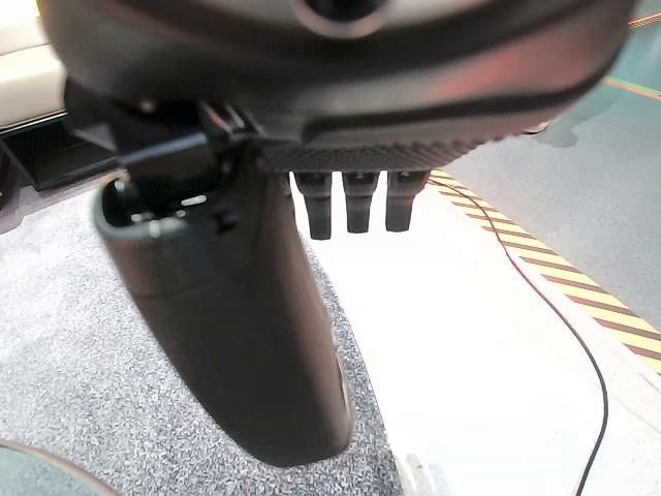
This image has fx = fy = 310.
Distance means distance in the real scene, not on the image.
(1) How far is the spot at pixel [254, 409] away from the spot at pixel [350, 97]?
Solution: Around 2.4 inches, point to point.
(2) Has the spot at pixel [371, 152] got more than 1.2 inches of space between it and the camera?
Solution: yes
(3) Which of the spot at pixel [254, 409] or the spot at pixel [69, 303] is the shorter distance from the camera?
Solution: Looks like the spot at pixel [254, 409].
(4) I need to know which is nearer the camera, the spot at pixel [312, 295] or the spot at pixel [350, 97].
Solution: The spot at pixel [350, 97] is closer to the camera.
(5) How far into the scene is the spot at pixel [394, 39], counting from the camera?
Solution: Depth: 1.7 inches.
